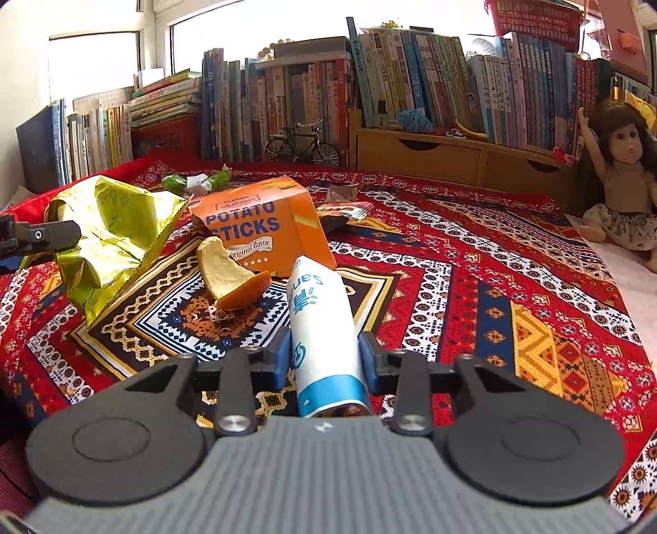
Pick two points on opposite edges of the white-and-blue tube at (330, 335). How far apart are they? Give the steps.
True span: about 2.7 cm
Endpoints: (292, 340), (357, 333)
Apparent span = sqrt((357 - 292)^2 + (340 - 333)^2) = 65 px
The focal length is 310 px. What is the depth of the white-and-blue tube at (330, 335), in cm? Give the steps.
Distance = focal length * true span / apparent span = 310 * 2.7 / 65 = 12.9 cm
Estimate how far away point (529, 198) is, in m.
0.44
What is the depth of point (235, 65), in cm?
54.4
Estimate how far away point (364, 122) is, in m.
0.55
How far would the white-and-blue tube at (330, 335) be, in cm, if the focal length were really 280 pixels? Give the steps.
Distance = focal length * true span / apparent span = 280 * 2.7 / 65 = 11.6 cm
